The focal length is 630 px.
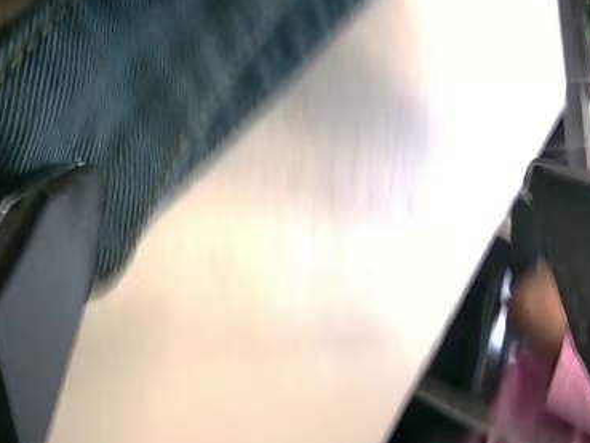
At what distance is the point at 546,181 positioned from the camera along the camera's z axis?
0.10m

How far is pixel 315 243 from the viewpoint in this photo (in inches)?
9.00

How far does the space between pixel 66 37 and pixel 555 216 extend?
0.08m

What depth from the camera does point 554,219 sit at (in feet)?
0.33

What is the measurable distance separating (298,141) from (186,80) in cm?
9.5

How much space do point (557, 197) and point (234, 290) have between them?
0.11m

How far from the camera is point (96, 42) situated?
0.317 feet

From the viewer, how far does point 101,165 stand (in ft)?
0.34

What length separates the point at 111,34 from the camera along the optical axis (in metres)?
0.10

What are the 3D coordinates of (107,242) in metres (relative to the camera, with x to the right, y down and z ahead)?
(-0.033, 0.004, 0.110)

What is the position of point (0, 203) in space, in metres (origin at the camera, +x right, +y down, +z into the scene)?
(-0.033, -0.002, 0.069)

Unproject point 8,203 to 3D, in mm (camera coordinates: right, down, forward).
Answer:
(-33, -2, 70)

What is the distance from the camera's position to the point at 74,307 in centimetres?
8.1

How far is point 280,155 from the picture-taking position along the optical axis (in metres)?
0.20

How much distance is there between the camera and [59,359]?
0.08m
